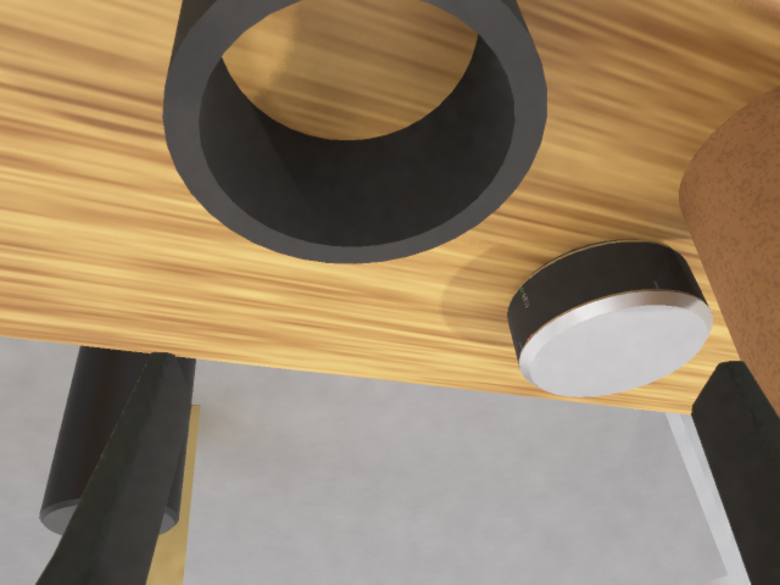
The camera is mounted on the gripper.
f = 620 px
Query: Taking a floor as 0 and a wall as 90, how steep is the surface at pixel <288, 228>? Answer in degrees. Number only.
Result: 89
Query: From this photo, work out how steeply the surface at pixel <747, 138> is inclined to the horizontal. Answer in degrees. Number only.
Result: 86
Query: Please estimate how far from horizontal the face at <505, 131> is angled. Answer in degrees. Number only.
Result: 90
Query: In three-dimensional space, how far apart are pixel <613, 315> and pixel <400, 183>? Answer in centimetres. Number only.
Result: 11
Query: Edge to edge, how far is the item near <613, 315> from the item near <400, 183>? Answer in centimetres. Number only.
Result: 9
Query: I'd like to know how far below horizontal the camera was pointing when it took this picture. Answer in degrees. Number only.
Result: 37
